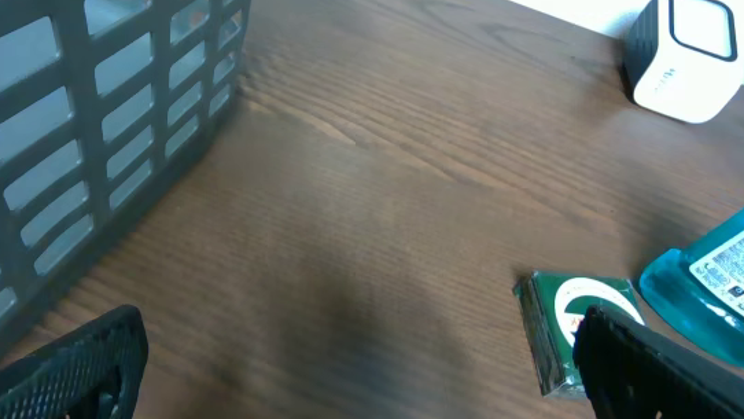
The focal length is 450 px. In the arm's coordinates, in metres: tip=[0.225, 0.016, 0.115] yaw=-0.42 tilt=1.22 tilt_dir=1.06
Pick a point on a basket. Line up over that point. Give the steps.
Basket: at (83, 18)
Where the gripper would land: below the image
Offset right in the image: about -0.081 m
Offset up in the image: about 0.070 m
Image right, in the arm's axes = (cos(yaw), sin(yaw)) = (cos(-0.42), sin(-0.42)) = (0.913, -0.408)
Image up, in the arm's axes = (-sin(yaw), cos(yaw)) = (0.408, 0.913)
Move = offset right * image right + offset up * image up = -0.081 * (0.913, -0.408) + 0.070 * (0.408, 0.913) = (-0.045, 0.097) m
New position = tip + move = (0.225, 0.016) + (-0.045, 0.097) = (0.180, 0.113) m
Length of the move = sqrt((-0.045)^2 + 0.097^2) = 0.107 m
Lined up to begin with (within 0.02 m)? 0.107 >= 0.02, so no
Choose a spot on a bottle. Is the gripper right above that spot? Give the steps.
Bottle: at (717, 287)
Where the gripper would land: below the image
Offset right in the image: about 0.232 m
Offset up in the image: about 0.085 m
Image right, in the arm's axes = (cos(yaw), sin(yaw)) = (cos(-0.42), sin(-0.42)) = (0.913, -0.408)
Image up, in the arm's axes = (-sin(yaw), cos(yaw)) = (0.408, 0.913)
Move = offset right * image right + offset up * image up = 0.232 * (0.913, -0.408) + 0.085 * (0.408, 0.913) = (0.246, -0.017) m
New position = tip + move = (0.225, 0.016) + (0.246, -0.017) = (0.471, -0.001) m
Length of the move = sqrt(0.246^2 + (-0.017)^2) = 0.247 m
Lined up (within 0.02 m)? 0.247 >= 0.02, so no
